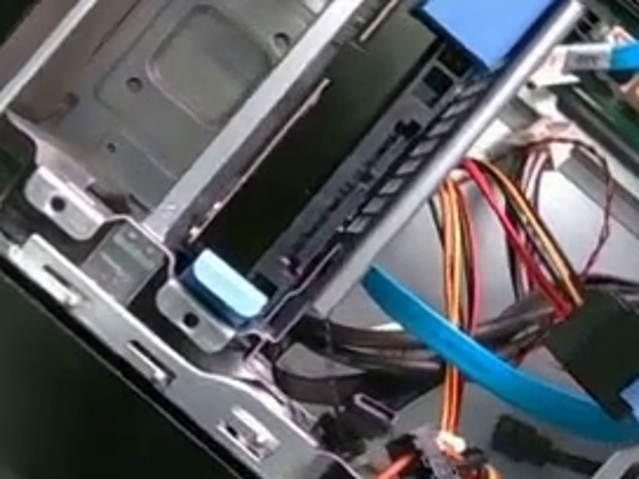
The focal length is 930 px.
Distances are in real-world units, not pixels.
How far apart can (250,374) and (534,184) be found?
6.49 inches

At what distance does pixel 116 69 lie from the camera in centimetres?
33.8

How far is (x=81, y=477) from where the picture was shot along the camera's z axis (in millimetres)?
175

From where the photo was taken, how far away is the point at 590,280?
319mm

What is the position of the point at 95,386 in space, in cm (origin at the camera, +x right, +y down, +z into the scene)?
(-4.3, 2.8, 17.4)

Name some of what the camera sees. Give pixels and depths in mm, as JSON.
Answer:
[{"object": "blue bracket", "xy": [499, 8], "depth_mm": 197}, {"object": "disk", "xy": [320, 151], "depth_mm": 197}]

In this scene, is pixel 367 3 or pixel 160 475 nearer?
pixel 160 475

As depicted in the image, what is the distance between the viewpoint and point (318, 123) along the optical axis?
0.197 meters

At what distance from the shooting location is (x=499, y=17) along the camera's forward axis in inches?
7.75

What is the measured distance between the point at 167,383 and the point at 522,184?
186 millimetres

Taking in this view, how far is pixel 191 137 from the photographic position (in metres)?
0.343

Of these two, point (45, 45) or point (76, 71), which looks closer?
point (45, 45)

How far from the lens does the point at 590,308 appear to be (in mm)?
151

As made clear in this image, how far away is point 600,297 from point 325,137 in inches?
2.74

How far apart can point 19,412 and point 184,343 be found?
3.7 centimetres

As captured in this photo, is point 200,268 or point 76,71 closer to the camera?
point 200,268

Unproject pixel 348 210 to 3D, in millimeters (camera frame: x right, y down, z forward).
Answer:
(6, -6, 200)

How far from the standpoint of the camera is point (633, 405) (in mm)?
145
